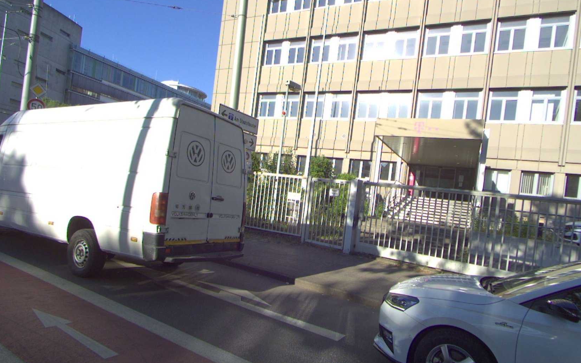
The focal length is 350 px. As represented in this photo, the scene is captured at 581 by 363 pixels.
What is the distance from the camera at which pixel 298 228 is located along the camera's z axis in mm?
10767

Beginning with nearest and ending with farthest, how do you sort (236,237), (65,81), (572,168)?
(236,237), (572,168), (65,81)

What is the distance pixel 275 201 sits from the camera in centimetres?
1116

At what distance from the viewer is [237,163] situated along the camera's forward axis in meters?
5.78

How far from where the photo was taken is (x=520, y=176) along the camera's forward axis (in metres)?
22.3

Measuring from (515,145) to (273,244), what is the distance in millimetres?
20299

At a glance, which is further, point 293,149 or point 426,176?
point 293,149

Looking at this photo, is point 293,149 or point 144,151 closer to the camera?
point 144,151

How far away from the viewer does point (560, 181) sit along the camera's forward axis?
21.3 metres

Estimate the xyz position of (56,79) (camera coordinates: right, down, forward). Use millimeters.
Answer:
(-38656, -16144, 59364)

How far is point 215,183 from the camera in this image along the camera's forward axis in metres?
5.31

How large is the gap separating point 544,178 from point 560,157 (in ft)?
4.88

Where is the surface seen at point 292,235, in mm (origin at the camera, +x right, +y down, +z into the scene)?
(61, 1596, 10669)

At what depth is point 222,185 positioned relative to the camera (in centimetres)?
543

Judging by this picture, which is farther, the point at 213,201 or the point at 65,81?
the point at 65,81

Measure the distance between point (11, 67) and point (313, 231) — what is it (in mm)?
60438

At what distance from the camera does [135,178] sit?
466 centimetres

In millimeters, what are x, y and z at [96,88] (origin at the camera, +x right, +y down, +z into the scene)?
(-35161, -16175, 64777)

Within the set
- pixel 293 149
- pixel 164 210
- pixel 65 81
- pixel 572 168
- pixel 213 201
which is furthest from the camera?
pixel 65 81

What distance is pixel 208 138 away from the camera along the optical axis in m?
5.21

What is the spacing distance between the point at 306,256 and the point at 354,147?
20.0m

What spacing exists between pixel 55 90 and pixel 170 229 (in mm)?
67910

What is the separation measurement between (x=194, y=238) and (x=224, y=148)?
1.43 m
